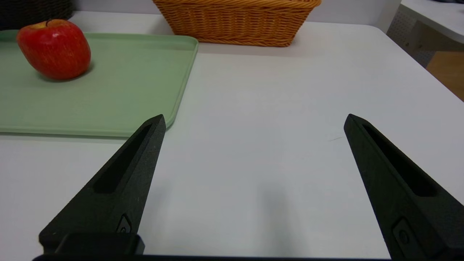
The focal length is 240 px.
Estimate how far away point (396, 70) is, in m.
0.40
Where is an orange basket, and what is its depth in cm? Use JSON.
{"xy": [261, 23], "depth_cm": 40.6}
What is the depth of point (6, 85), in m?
0.32
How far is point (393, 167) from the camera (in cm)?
8.2
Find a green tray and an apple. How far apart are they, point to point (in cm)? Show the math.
Green tray: at (99, 104), depth ≈ 29.9 cm
Apple: at (52, 42), depth ≈ 29.6 cm
Difference across the image ≈ 9.8 cm
Depth difference = 29.9 - 29.6 = 0.3 cm
Distance = √(difference across the image² + depth difference²) = √(9.8² + 0.3²) = 9.8 cm
